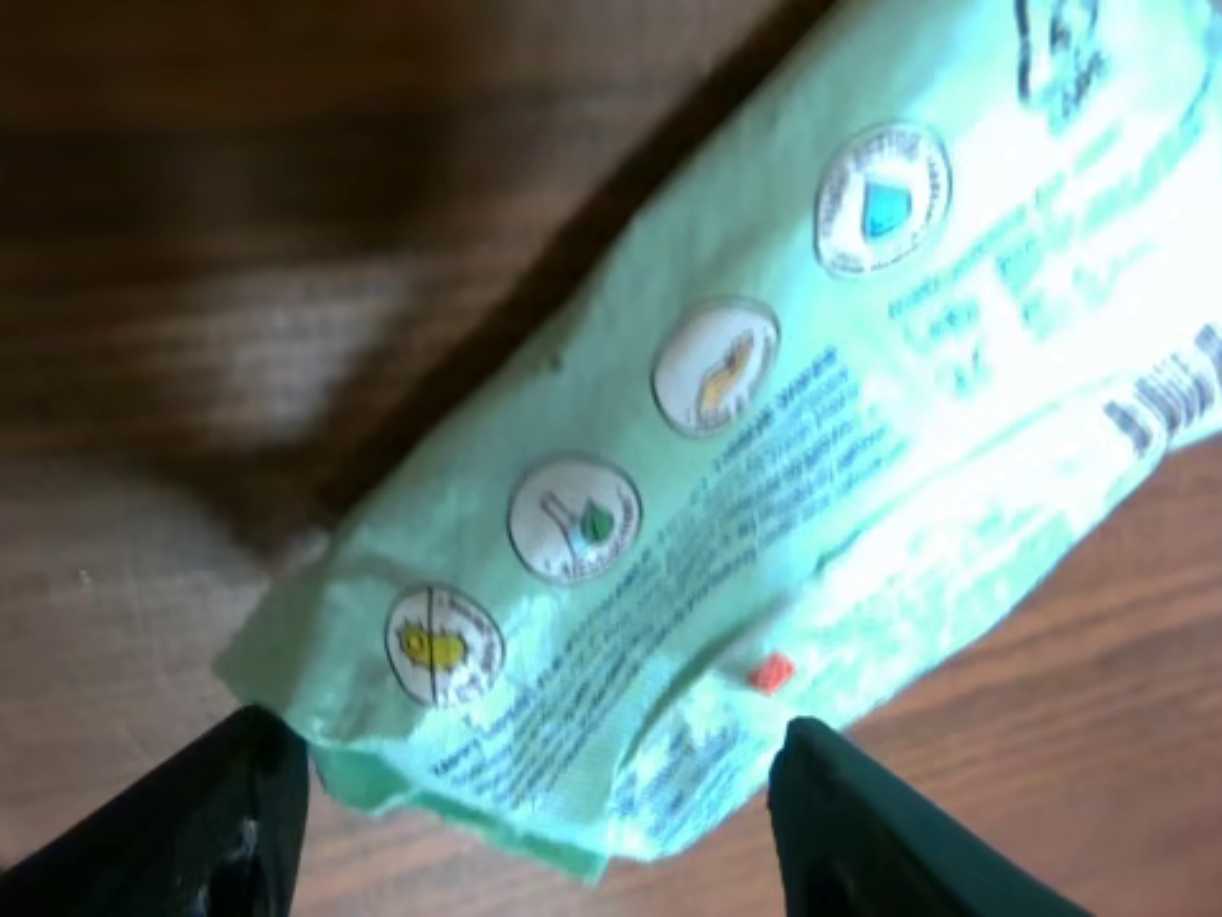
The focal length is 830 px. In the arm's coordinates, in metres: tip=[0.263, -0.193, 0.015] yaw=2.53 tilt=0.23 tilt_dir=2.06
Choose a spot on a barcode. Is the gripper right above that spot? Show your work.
Barcode: pixel (1197, 378)
Spot straight below the gripper: (484, 598)
Error right in the image ≈ 0.073 m
Error up in the image ≈ 0.041 m
Image right, in the arm's axes = (cos(yaw), sin(yaw)) = (cos(2.53), sin(2.53)) = (-0.819, 0.574)
Image up, in the arm's axes = (-sin(yaw), cos(yaw)) = (-0.574, -0.819)
Move = error right * image right + error up * image up = 0.073 * (-0.819, 0.574) + 0.041 * (-0.574, -0.819) = (-0.083, 0.008) m
Goal = tip + move = (0.263, -0.193) + (-0.083, 0.008) = (0.180, -0.185) m
Distance to move = sqrt((-0.083)^2 + 0.008^2) = 0.083 m
Lined up (within 0.02 m)? 0.083 >= 0.02, so no
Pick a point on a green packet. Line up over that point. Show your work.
Green packet: pixel (902, 334)
Spot straight below the gripper: (484, 598)
Error right in the image ≈ 0.037 m
Error up in the image ≈ 0.048 m
Image right, in the arm's axes = (cos(yaw), sin(yaw)) = (cos(2.53), sin(2.53)) = (-0.819, 0.574)
Image up, in the arm's axes = (-sin(yaw), cos(yaw)) = (-0.574, -0.819)
Move = error right * image right + error up * image up = 0.037 * (-0.819, 0.574) + 0.048 * (-0.574, -0.819) = (-0.058, -0.018) m
Goal = tip + move = (0.263, -0.193) + (-0.058, -0.018) = (0.205, -0.211) m
Distance to move = sqrt((-0.058)^2 + (-0.018)^2) = 0.061 m
Lined up to begin with (within 0.02 m)? 0.061 >= 0.02, so no
